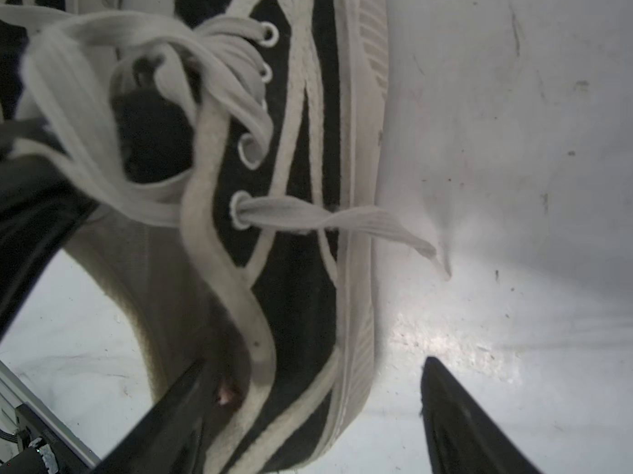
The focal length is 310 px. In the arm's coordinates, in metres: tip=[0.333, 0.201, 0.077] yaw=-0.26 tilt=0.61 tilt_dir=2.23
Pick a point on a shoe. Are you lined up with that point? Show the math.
Shoe: pixel (297, 117)
Where the gripper would land if lowered straight down: (379, 299)
Gap right in the picture ≈ -0.015 m
Gap up in the picture ≈ 0.076 m
Picture right, in the arm's axes = (cos(yaw), sin(yaw)) = (cos(-0.26), sin(-0.26)) = (0.966, -0.257)
Picture up, in the arm's axes = (-sin(yaw), cos(yaw)) = (0.257, 0.966)
Move = gap right · picture right + gap up · picture up = -0.015 · (0.966, -0.257) + 0.076 · (0.257, 0.966) = (0.005, 0.077) m
Target = tip + move = (0.333, 0.201) + (0.005, 0.077) = (0.338, 0.278) m
Length of the move = √(0.005² + 0.077²) = 0.077 m
Lined up (within 0.02 m)? 0.077 ≥ 0.02, so no
